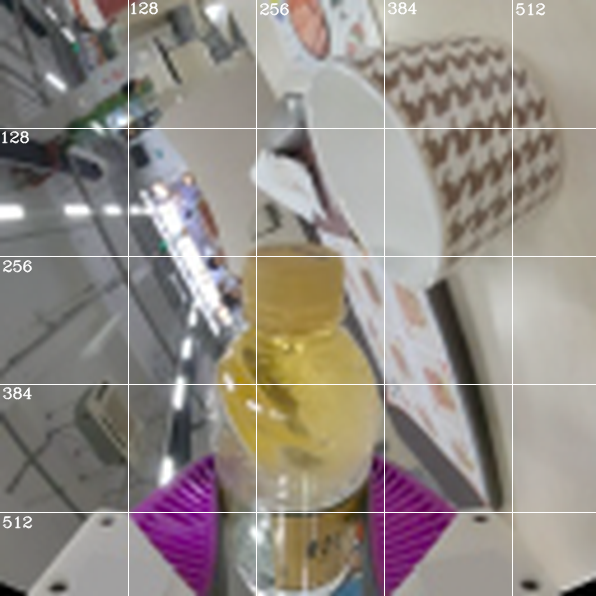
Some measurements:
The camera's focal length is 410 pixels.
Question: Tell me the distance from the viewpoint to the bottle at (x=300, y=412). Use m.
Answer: 0.098 m.

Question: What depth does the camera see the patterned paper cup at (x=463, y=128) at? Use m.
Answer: The patterned paper cup at (x=463, y=128) sits about 0.089 m away.

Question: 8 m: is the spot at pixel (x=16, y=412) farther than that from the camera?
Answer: No

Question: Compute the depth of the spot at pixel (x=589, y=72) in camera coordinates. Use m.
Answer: That's 0.074 m.

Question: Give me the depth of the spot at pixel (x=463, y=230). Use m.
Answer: It's about 0.100 m away.

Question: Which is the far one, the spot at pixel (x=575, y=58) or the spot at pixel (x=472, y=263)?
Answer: I think the spot at pixel (x=472, y=263).

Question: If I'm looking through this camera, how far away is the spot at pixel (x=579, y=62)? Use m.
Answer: 0.075 m or so.

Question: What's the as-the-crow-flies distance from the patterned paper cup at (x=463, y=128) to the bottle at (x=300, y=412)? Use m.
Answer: I get 0.082 m.

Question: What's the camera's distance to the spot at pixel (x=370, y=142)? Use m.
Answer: Looks like 0.115 m.

